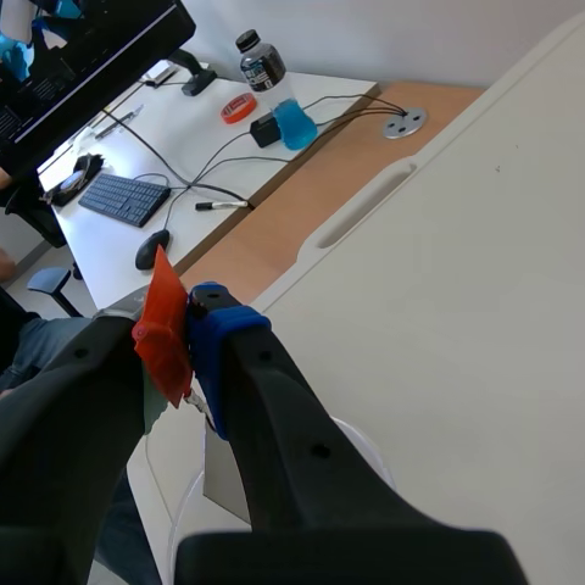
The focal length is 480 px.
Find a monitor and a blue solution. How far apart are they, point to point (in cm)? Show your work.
Monitor: at (20, 72), depth ≈ 109.4 cm
Blue solution: at (297, 128), depth ≈ 88.8 cm
Offset across the image ≈ 64.8 cm
Depth offset = 109.4 − 88.8 = 20.6 cm
Total distance = √(offset across the image² + depth offset²) = √(64.8² + 20.6²) = 68.0 cm
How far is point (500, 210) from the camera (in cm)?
31.7
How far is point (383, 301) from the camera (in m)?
0.321
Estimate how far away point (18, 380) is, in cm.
118.9
